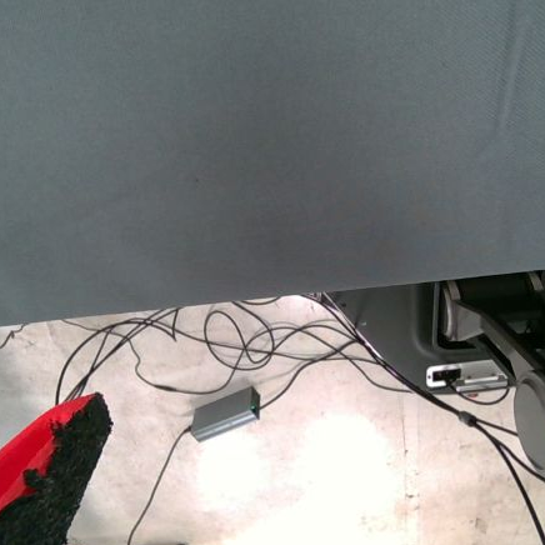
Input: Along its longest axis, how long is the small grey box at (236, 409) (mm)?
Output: 233 mm
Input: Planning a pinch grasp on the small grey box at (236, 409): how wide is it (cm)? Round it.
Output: 10 cm
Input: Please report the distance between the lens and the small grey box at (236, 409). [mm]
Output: 1491 mm
